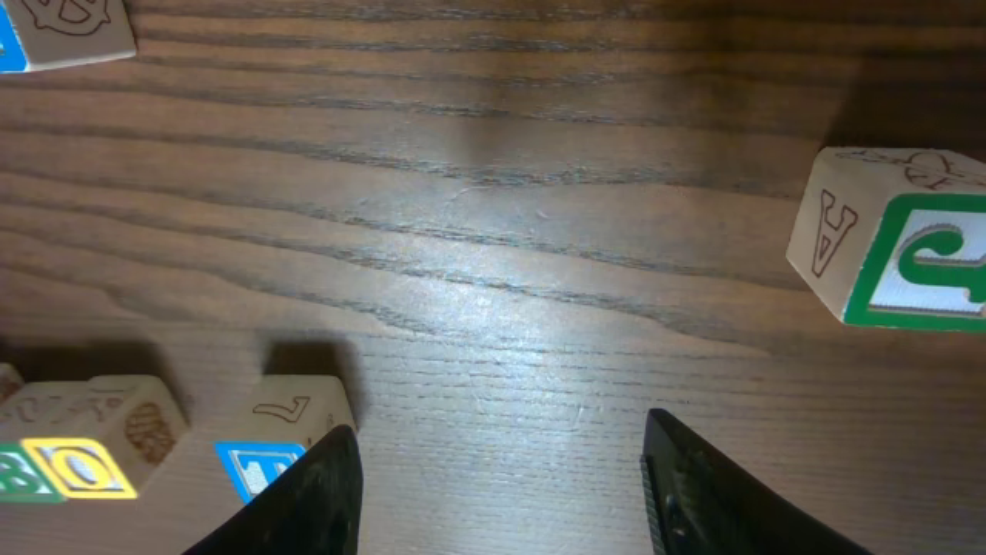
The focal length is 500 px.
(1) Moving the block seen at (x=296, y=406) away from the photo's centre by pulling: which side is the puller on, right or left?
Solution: left
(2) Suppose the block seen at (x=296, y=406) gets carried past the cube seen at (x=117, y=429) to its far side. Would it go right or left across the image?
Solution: left
